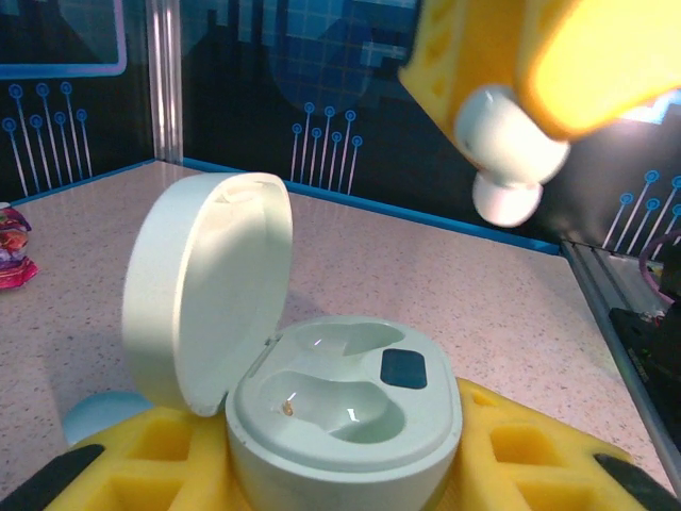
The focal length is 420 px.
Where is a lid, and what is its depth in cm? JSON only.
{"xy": [206, 281], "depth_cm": 7.4}
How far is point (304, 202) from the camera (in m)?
0.663
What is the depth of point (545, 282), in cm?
53.0
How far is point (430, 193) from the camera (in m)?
0.706
